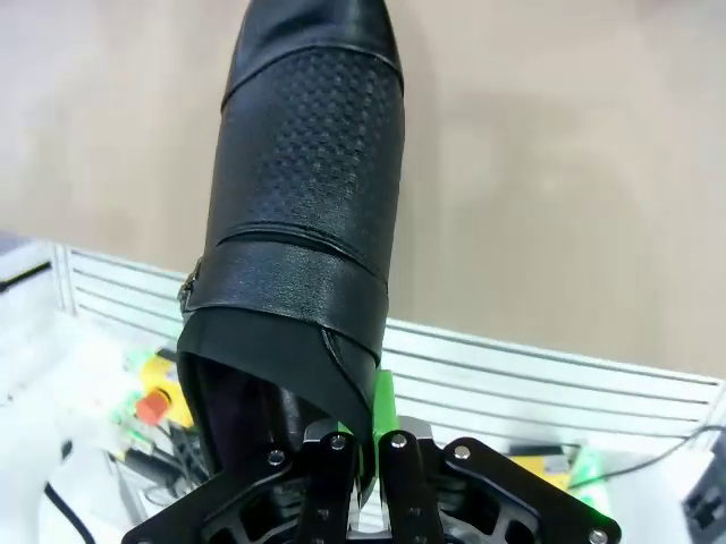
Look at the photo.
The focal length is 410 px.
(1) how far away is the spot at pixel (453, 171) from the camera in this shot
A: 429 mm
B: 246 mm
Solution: B
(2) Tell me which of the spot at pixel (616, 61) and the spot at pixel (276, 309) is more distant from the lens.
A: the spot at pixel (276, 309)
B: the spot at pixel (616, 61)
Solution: B
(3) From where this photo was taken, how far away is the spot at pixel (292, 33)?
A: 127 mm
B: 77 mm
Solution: A
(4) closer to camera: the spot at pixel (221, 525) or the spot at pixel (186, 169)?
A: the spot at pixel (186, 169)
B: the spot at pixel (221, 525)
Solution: B
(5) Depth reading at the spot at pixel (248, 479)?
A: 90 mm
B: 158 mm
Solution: A
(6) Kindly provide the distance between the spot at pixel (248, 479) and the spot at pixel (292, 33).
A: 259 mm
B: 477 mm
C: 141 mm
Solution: C
